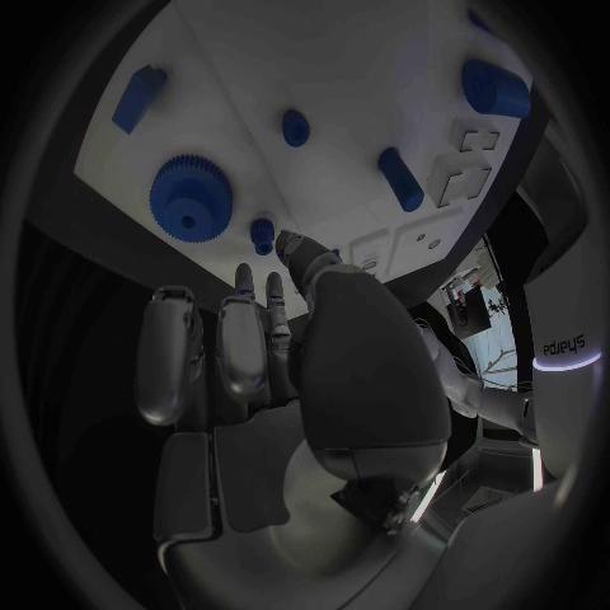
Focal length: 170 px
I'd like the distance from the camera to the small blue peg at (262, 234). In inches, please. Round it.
5

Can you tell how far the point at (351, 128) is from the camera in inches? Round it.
3

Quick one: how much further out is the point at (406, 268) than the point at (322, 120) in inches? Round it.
9

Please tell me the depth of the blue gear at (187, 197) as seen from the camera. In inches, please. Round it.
3

